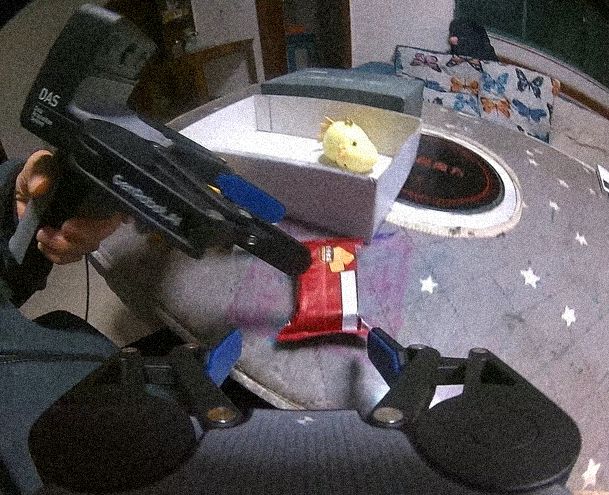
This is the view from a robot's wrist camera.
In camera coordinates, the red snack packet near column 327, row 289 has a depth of 7.6 inches.
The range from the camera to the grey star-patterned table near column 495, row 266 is 8.8 inches.
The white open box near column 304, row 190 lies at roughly 9.5 inches from the camera.
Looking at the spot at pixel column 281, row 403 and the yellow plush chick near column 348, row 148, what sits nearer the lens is the spot at pixel column 281, row 403.
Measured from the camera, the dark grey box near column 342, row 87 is 15.5 inches away.
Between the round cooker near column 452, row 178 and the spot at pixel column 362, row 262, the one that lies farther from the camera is the round cooker near column 452, row 178.
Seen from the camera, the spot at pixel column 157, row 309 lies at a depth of 8.7 inches.
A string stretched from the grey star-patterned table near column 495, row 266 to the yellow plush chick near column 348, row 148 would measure 7.9 inches.
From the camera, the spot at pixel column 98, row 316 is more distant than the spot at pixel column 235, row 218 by 34.7 inches.
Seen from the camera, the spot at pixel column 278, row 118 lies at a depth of 16.1 inches.
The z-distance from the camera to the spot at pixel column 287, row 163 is 9.0 inches.
